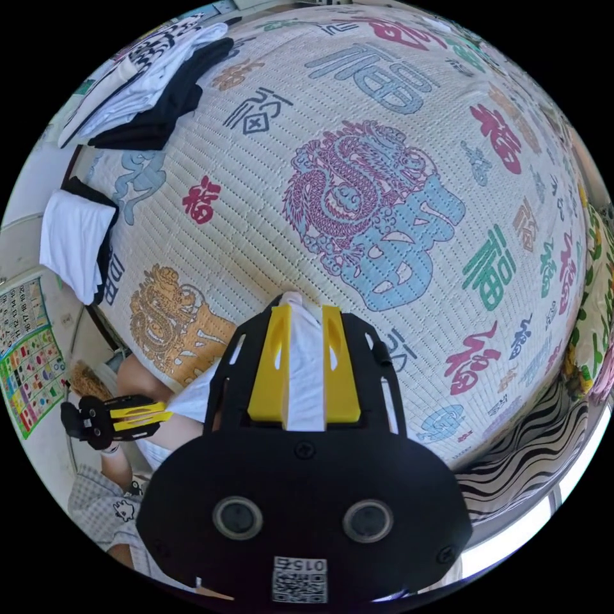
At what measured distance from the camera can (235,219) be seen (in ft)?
0.49

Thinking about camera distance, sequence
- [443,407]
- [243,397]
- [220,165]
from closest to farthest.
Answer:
[243,397], [220,165], [443,407]

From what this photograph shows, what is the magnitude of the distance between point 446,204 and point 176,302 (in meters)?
0.32

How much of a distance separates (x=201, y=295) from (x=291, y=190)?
0.463 ft

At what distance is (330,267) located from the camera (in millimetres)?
157

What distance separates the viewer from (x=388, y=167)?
0.398 feet

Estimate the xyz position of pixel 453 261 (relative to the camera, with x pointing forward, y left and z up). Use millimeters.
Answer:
(144, -153, 50)

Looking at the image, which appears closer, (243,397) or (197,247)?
(243,397)

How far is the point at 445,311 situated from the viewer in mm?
161

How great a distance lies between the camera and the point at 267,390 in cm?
6.7

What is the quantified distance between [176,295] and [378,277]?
0.22 metres

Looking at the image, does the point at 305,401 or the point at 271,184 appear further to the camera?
the point at 305,401

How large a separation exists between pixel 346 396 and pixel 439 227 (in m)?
0.18

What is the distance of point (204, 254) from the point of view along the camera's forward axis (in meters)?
0.16

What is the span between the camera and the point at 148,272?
174mm

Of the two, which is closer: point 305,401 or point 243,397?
point 243,397

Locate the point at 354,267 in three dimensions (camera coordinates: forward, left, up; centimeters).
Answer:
(15.5, -4.4, 3.9)

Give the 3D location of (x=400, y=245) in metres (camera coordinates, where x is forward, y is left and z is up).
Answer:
(0.145, -0.087, 0.060)

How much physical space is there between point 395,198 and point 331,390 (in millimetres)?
163

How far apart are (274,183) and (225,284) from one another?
10.9 cm

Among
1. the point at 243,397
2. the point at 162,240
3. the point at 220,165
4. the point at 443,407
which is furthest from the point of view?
the point at 443,407

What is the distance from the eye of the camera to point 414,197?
129 mm

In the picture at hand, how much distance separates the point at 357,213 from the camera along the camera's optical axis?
0.14 meters
